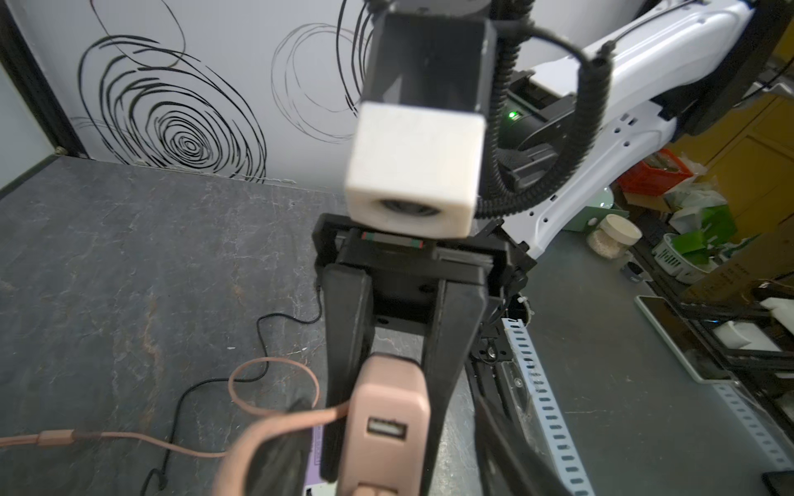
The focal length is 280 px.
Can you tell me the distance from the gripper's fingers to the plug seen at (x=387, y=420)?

approximately 0.7 cm

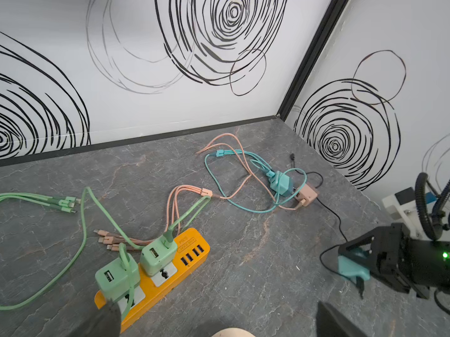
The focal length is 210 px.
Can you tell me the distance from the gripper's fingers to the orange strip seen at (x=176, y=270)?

approximately 21.4 cm

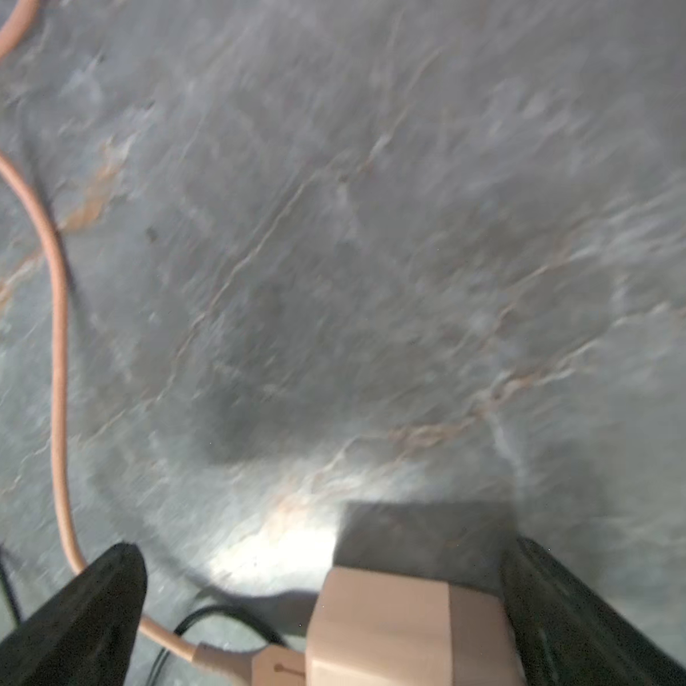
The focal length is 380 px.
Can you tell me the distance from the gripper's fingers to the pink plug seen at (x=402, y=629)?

approximately 2.4 cm

